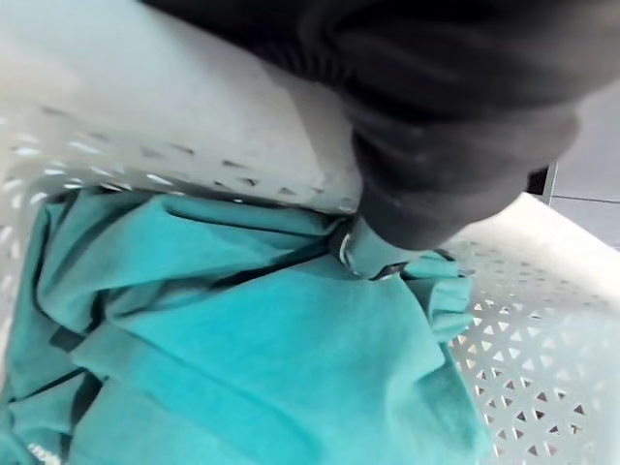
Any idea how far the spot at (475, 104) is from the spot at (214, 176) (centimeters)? ~6.1 centimeters.
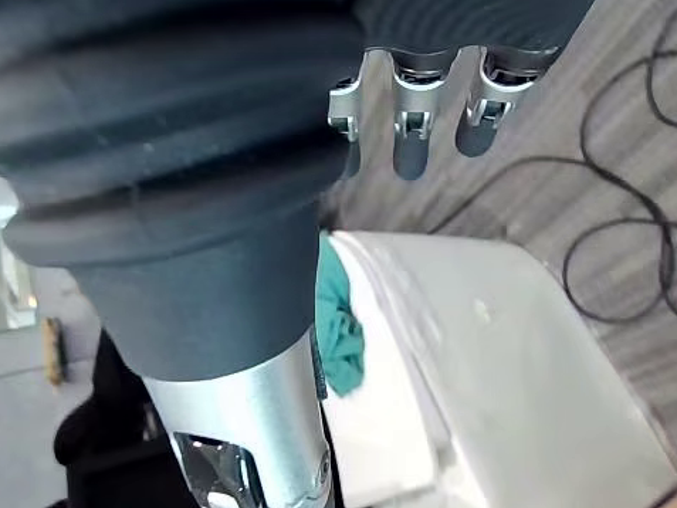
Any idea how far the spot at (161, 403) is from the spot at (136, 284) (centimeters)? ~3.8 centimeters.
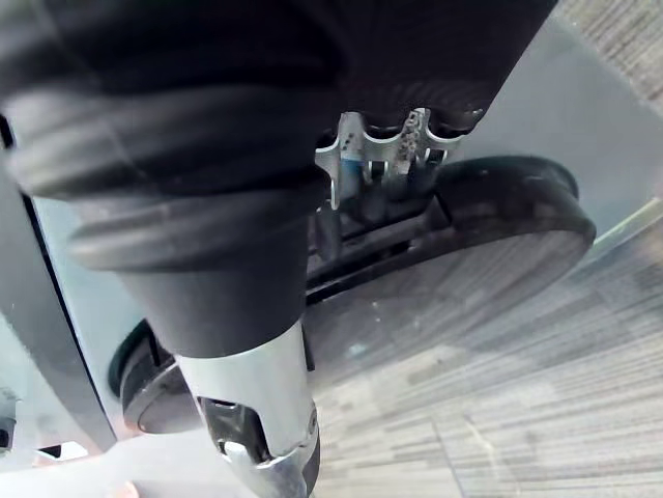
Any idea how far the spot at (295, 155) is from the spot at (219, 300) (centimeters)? ~3.2 centimeters.
